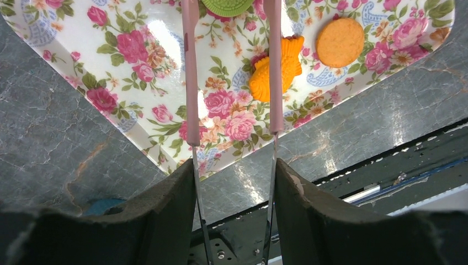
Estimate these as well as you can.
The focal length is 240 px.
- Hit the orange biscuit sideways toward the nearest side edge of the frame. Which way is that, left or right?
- right
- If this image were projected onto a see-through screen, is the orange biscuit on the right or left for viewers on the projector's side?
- right
